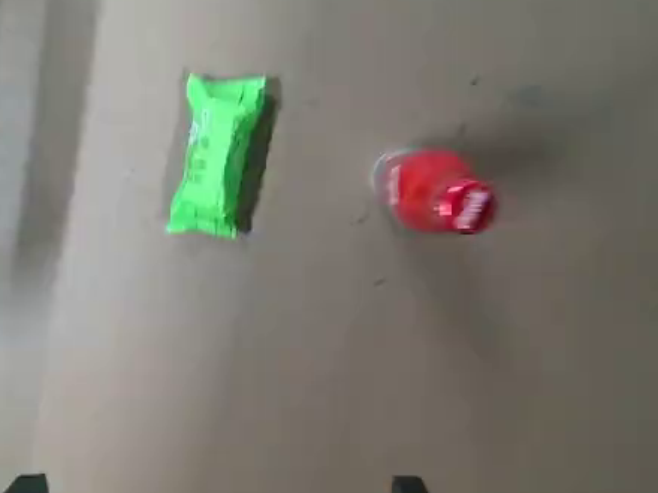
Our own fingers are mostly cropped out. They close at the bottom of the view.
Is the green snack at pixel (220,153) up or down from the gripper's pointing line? up
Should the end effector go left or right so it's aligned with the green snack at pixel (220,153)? left
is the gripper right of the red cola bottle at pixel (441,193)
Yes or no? no
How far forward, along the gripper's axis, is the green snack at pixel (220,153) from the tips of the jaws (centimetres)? 28.8
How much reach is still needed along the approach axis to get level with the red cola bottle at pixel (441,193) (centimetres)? 15.2
